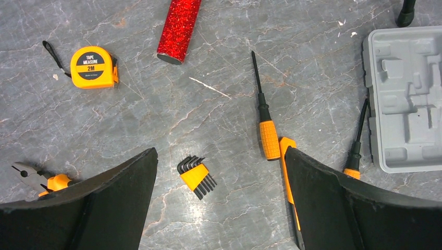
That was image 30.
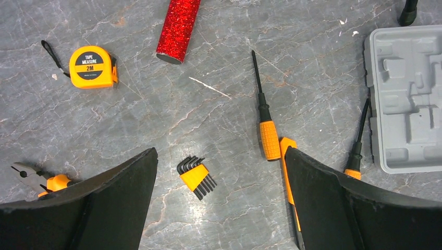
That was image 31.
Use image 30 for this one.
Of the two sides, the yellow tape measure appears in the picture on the left.
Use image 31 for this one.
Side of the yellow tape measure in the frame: left.
